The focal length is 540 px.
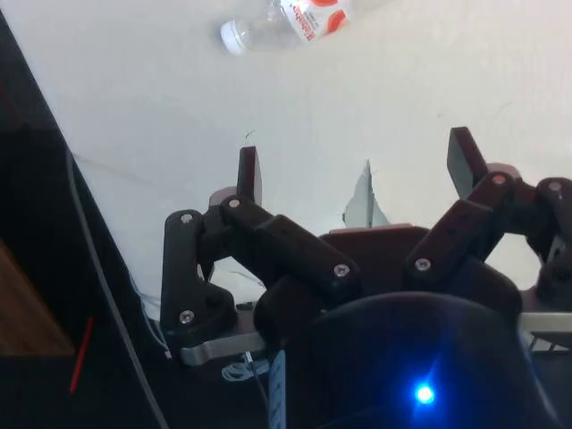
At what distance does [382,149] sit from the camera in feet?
2.23

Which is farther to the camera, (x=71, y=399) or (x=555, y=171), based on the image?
(x=71, y=399)

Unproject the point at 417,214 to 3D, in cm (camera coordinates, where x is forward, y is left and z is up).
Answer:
(76.6, -18.3, 1.3)

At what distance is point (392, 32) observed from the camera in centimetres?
56.5

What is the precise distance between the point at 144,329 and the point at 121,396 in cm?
19.7

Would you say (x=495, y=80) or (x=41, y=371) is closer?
(x=495, y=80)

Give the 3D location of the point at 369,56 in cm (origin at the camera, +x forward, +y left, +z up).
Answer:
(58.6, -8.8, 18.0)

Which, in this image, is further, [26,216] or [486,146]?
[26,216]

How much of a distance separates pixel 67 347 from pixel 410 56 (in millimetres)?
906

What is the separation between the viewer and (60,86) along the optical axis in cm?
62.5

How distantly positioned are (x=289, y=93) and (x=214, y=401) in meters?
0.75

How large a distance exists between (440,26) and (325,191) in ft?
0.85

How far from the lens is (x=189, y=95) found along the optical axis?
62.8 centimetres

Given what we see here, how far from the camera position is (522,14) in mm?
549

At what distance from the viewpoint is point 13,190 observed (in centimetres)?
149.0

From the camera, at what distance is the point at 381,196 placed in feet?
2.41

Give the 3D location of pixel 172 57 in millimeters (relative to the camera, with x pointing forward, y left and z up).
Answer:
(592, 124, 181)

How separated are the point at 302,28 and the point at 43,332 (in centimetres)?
85.8

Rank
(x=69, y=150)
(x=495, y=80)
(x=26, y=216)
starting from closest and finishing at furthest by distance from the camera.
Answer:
(x=495, y=80), (x=69, y=150), (x=26, y=216)

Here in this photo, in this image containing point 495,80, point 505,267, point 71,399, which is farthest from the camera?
point 71,399

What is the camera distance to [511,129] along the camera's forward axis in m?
0.65

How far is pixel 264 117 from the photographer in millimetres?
648

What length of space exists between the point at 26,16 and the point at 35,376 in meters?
0.84
